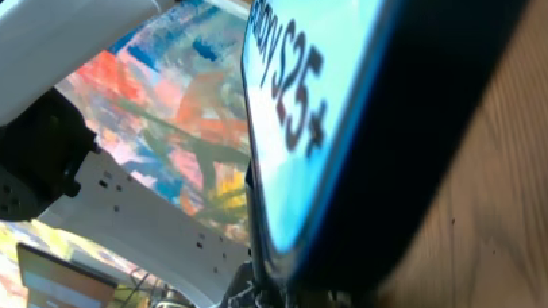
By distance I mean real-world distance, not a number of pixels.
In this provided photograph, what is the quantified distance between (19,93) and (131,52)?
0.772 meters

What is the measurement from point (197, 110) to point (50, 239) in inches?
36.41

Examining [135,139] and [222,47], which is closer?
[222,47]

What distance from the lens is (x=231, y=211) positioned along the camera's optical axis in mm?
1462

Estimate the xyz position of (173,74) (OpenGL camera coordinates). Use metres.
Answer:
(-0.240, 0.189, -1.031)

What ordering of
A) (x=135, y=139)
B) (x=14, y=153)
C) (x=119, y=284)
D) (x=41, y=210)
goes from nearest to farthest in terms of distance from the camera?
(x=14, y=153) < (x=41, y=210) < (x=135, y=139) < (x=119, y=284)

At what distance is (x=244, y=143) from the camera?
118.8cm

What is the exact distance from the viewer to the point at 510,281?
355mm

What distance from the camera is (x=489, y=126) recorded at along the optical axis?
0.445 m

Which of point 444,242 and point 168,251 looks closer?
point 168,251

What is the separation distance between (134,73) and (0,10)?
2.768 feet

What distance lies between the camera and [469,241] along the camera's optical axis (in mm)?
411

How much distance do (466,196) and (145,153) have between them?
40.44 inches

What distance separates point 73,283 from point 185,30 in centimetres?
128.5

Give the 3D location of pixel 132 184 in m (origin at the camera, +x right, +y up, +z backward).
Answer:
(-0.123, -0.026, -0.380)

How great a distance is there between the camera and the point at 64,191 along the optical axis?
0.332m

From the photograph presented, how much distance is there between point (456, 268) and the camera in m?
0.413

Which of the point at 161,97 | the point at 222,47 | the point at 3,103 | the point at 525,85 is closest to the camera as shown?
the point at 3,103

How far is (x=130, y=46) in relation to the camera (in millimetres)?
982

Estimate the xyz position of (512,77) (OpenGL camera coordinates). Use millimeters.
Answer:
(239, 77, -440)

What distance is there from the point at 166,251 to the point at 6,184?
0.471 ft

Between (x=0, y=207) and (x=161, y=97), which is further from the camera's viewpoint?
(x=161, y=97)

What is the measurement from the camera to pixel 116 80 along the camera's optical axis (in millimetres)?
1074
